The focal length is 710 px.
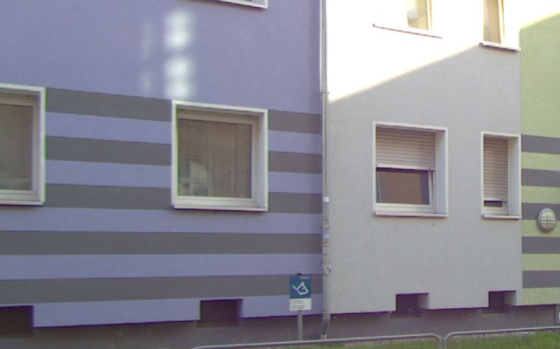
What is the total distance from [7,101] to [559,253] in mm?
8671

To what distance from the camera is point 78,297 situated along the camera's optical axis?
9329 mm

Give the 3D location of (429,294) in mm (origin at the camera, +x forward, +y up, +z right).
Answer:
(10794, -1798, 2305)

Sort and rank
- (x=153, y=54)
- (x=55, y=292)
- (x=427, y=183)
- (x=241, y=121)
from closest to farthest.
(x=55, y=292), (x=153, y=54), (x=241, y=121), (x=427, y=183)

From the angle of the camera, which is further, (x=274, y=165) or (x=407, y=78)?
(x=407, y=78)

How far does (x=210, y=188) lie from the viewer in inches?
412

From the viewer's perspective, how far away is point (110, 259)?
952cm

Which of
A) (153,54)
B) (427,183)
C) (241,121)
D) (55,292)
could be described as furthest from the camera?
(427,183)

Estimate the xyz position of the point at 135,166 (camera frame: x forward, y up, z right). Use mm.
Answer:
(9684, 80, -1772)

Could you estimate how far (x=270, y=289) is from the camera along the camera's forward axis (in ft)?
33.0

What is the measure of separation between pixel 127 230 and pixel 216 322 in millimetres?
1694

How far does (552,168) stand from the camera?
1176cm

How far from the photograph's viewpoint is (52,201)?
939 cm

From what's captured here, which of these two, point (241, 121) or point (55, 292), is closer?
point (55, 292)

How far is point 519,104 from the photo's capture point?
458 inches

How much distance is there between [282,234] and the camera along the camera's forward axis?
402 inches

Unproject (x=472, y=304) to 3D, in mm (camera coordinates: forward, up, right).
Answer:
(11245, -2039, 3145)

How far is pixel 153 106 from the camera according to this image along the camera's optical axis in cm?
984

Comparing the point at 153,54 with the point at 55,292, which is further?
the point at 153,54

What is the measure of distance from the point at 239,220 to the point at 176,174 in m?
1.06

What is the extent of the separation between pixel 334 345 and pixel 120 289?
278cm

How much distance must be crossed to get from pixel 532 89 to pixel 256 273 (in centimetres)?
561

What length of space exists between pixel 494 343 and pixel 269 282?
3.27 m
